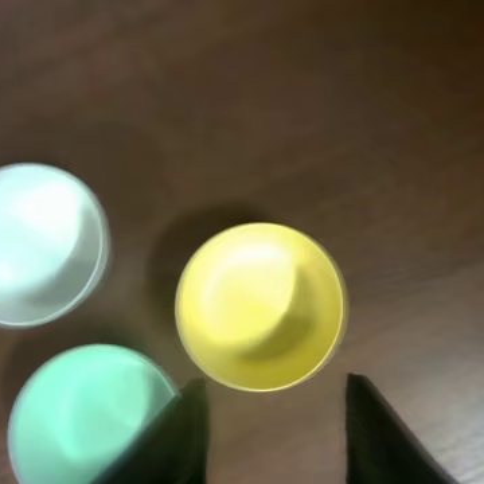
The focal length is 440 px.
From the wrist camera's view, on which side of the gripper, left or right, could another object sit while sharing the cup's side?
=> Left
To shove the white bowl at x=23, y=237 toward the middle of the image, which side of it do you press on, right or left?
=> Left
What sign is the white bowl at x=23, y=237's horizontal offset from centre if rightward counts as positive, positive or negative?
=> Negative
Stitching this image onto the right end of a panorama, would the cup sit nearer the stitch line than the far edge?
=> Yes
